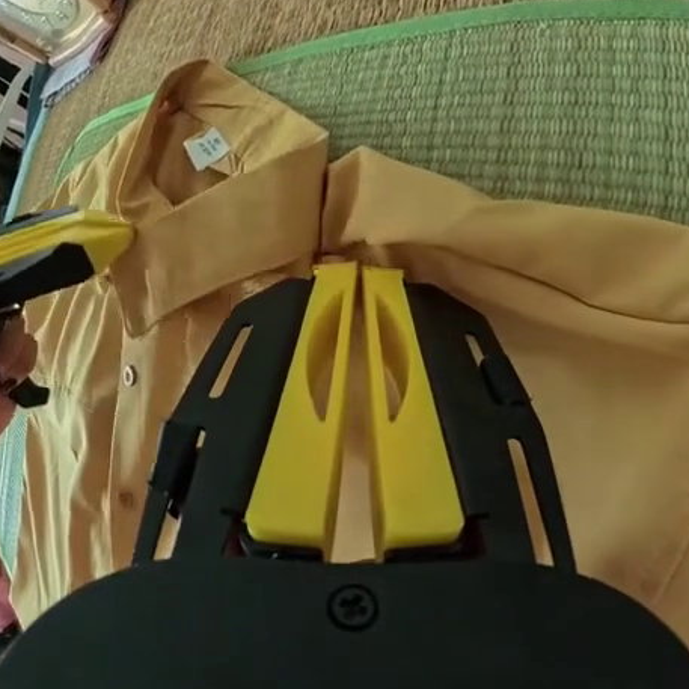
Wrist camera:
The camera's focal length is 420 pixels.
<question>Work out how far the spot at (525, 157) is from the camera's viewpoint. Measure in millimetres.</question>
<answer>~151 millimetres</answer>
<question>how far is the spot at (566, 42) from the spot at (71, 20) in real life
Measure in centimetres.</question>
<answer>~78.7 centimetres</answer>
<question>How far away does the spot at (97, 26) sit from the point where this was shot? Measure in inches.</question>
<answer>~18.1 inches</answer>
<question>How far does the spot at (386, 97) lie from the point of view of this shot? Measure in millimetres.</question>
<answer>~190 millimetres</answer>
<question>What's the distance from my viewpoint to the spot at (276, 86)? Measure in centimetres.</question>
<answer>~23.8 centimetres</answer>
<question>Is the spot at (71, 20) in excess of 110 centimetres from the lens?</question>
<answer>No</answer>
